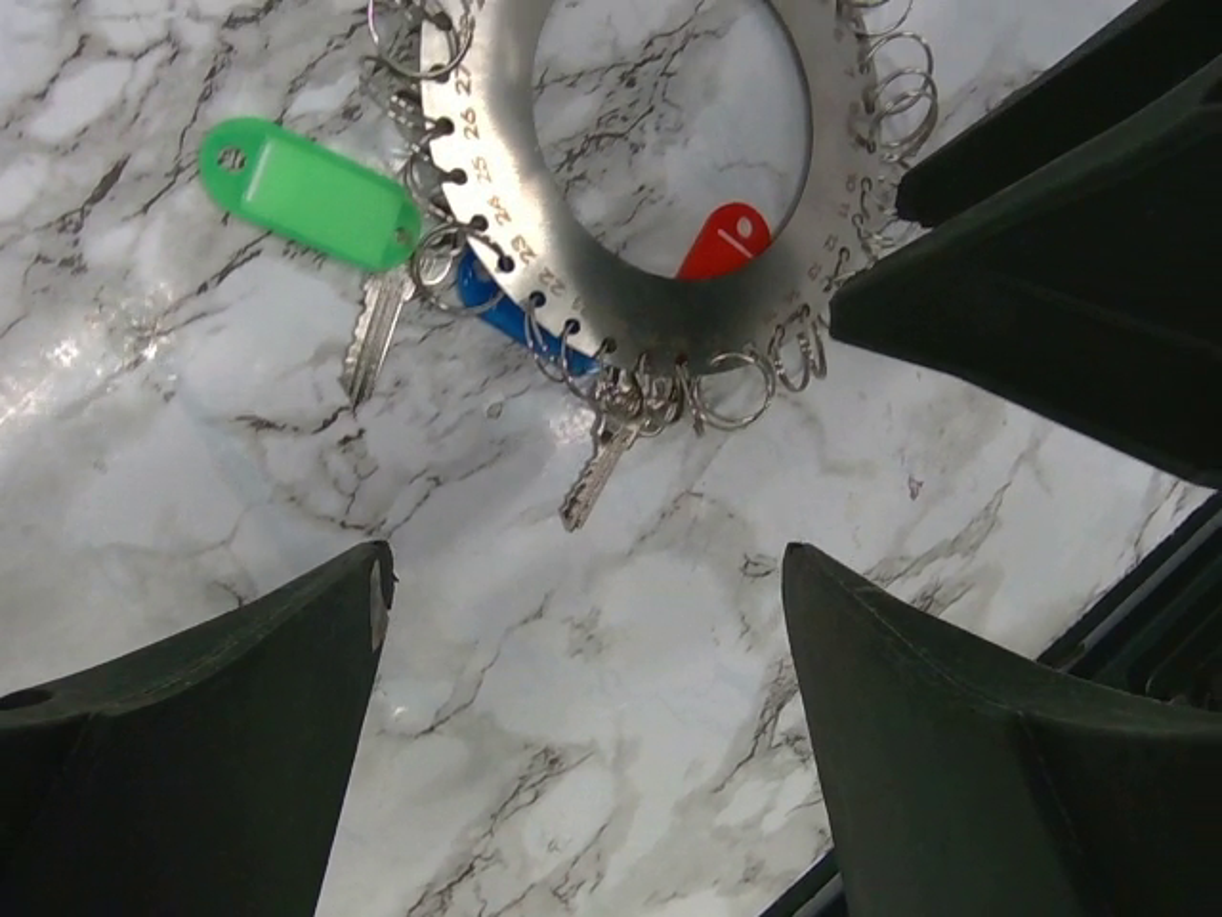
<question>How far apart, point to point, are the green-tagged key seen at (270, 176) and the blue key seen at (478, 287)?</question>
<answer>Roughly 53 mm</answer>
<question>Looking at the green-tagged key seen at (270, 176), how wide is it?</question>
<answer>Roughly 22 mm</answer>
